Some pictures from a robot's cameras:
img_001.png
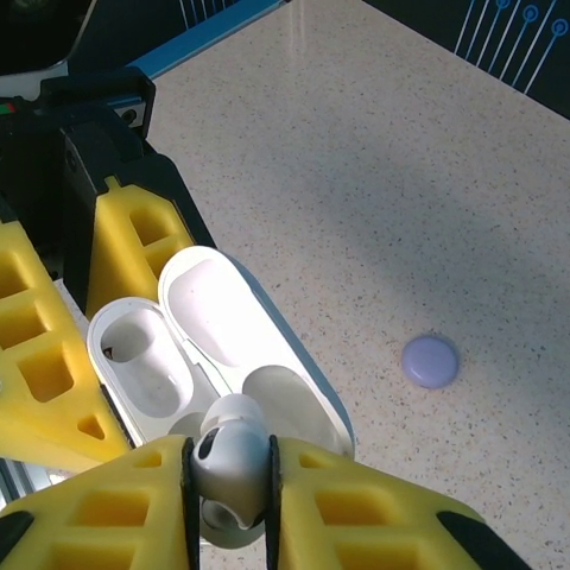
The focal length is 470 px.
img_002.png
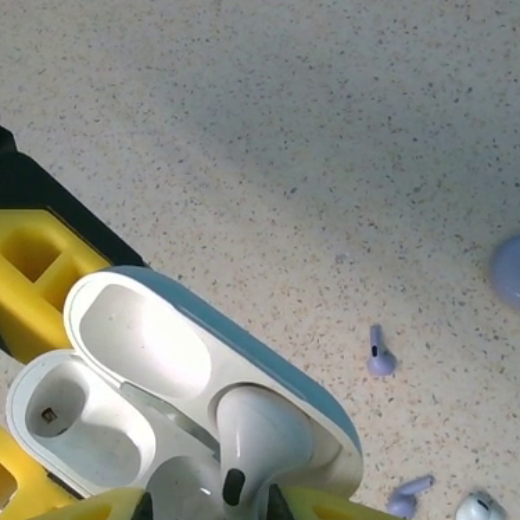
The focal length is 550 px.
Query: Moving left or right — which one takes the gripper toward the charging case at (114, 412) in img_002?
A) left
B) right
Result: A
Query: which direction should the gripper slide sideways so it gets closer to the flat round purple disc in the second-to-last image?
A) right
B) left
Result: A
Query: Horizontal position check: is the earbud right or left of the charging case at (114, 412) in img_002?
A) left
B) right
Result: B
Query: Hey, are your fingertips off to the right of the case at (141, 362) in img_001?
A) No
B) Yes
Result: B
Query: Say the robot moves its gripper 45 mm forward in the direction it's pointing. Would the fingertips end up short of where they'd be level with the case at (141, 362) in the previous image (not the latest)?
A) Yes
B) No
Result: B
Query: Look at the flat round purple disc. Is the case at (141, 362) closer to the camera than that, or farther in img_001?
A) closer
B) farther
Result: A
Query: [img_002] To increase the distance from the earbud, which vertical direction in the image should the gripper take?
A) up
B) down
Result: B
